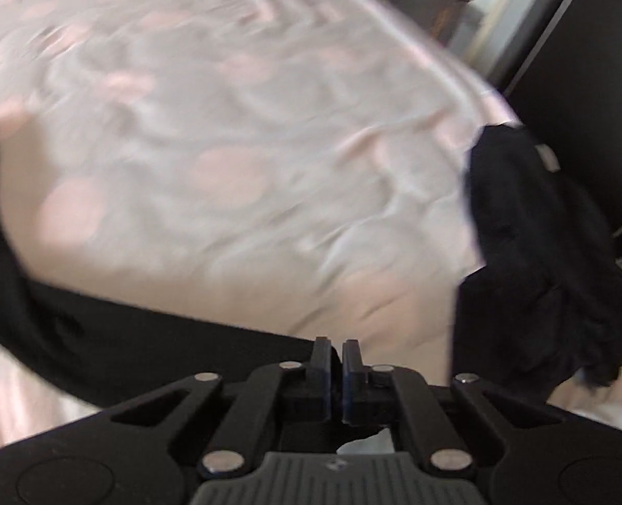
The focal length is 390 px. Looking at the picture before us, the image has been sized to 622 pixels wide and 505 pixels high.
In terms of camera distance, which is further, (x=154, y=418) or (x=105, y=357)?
(x=105, y=357)

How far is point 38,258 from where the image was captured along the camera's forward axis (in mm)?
257

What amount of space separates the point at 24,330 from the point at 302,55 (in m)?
0.463

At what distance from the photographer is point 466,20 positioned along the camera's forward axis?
2529mm

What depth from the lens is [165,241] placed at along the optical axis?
0.962 feet

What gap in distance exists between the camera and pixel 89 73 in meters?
0.378

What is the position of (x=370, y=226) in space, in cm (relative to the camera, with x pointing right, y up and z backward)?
(5.4, 2.4, -35.0)

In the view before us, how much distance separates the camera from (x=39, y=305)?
0.674ft

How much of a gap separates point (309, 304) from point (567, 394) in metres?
0.263

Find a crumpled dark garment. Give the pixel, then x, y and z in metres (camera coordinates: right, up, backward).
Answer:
[542, 260], at (0.219, -0.008, -0.320)

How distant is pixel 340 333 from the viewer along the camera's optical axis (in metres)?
0.288

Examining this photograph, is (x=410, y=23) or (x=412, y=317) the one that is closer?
(x=412, y=317)

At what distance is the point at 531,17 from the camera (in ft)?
3.888

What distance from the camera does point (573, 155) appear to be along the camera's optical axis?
124.8 centimetres

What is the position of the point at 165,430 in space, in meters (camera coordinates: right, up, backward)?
(-0.028, -0.033, -0.063)

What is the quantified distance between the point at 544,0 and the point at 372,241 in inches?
60.39

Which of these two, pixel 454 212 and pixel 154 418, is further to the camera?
pixel 454 212

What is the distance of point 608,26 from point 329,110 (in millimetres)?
1349
